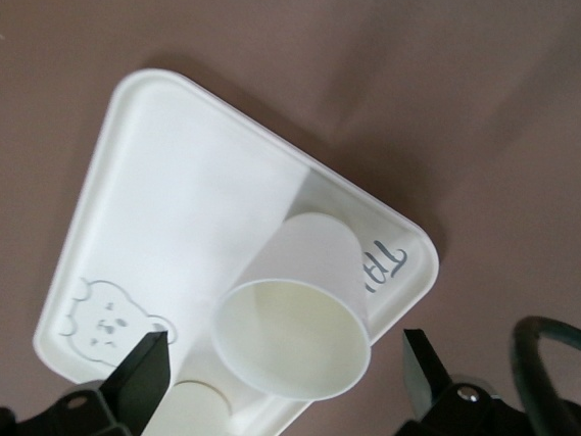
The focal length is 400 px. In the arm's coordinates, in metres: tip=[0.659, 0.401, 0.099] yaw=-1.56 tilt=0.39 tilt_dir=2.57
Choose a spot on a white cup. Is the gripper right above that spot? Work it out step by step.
White cup: pixel (322, 349)
Where the gripper would land: (326, 222)
Error right in the image: about 0.012 m
Error up in the image: about -0.028 m
Image right, in the arm's axes = (cos(yaw), sin(yaw)) = (cos(-1.56), sin(-1.56)) = (0.011, -1.000)
Image up, in the arm's axes = (-sin(yaw), cos(yaw)) = (1.000, 0.011)
Move = error right * image right + error up * image up = 0.012 * (0.011, -1.000) + (-0.028) * (1.000, 0.011) = (-0.028, -0.012) m
New position = tip + move = (0.659, 0.401) + (-0.028, -0.012) = (0.631, 0.389) m
Length of the move = sqrt((-0.028)^2 + (-0.012)^2) = 0.030 m
Lined up (within 0.02 m)? 0.030 >= 0.02, so no
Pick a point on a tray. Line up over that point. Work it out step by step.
Tray: pixel (190, 186)
Where the gripper would land: (326, 222)
Error right in the image: about -0.088 m
Error up in the image: about 0.020 m
Image right, in the arm's axes = (cos(yaw), sin(yaw)) = (cos(-1.56), sin(-1.56)) = (0.011, -1.000)
Image up, in the arm's axes = (-sin(yaw), cos(yaw)) = (1.000, 0.011)
Move = error right * image right + error up * image up = -0.088 * (0.011, -1.000) + 0.020 * (1.000, 0.011) = (0.019, 0.088) m
New position = tip + move = (0.659, 0.401) + (0.019, 0.088) = (0.678, 0.489) m
Length of the move = sqrt(0.019^2 + 0.088^2) = 0.090 m
Lined up already (within 0.02 m)? 0.090 >= 0.02, so no
